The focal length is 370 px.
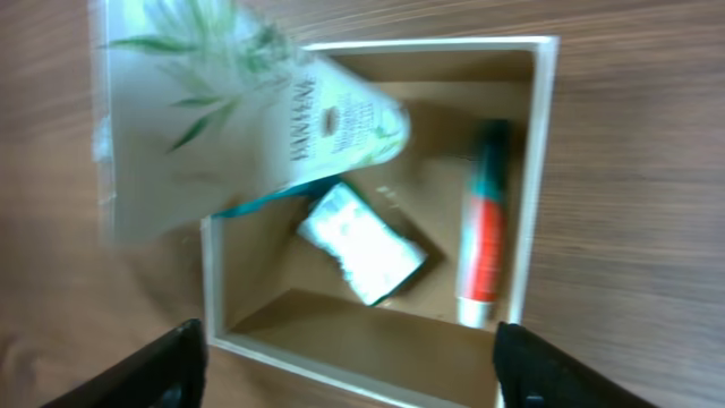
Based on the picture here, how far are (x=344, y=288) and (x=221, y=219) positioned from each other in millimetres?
127

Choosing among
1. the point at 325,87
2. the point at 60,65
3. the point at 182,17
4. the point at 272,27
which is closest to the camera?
the point at 182,17

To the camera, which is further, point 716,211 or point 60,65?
point 60,65

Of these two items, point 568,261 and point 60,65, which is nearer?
point 568,261

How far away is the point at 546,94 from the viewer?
15.1cm

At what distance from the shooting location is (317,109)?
0.15 m

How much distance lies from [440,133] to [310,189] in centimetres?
10.2

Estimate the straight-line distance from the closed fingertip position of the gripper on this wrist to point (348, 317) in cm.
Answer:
20.5

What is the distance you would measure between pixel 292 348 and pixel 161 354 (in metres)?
0.18

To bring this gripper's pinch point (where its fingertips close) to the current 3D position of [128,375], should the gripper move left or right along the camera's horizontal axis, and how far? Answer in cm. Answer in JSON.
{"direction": "left", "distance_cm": 4.0}

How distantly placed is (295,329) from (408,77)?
0.20 meters

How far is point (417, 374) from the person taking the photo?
224 mm

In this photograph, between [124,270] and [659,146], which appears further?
[124,270]

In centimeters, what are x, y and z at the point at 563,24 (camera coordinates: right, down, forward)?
(12.8, -11.2, 22.8)

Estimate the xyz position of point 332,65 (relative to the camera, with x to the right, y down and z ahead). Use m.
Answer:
(-0.011, -0.058, 0.156)

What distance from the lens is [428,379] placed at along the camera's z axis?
22.1 cm

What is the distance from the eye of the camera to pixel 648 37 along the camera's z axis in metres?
0.21

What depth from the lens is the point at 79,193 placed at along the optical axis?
440 mm

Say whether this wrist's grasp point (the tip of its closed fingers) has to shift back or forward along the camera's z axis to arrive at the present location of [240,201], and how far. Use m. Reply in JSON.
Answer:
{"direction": "forward", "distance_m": 0.033}

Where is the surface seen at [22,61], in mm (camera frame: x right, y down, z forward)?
(-414, -173, 448)

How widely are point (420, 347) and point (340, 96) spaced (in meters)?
0.18

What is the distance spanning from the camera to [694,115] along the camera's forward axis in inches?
8.29

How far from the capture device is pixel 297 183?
157mm

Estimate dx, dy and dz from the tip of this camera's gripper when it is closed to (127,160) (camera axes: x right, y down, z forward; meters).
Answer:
(-0.060, -0.046, 0.001)

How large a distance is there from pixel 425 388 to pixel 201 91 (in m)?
0.20

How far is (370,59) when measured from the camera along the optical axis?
198 mm

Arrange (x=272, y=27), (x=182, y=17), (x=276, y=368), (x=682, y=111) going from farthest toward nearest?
(x=276, y=368)
(x=682, y=111)
(x=272, y=27)
(x=182, y=17)
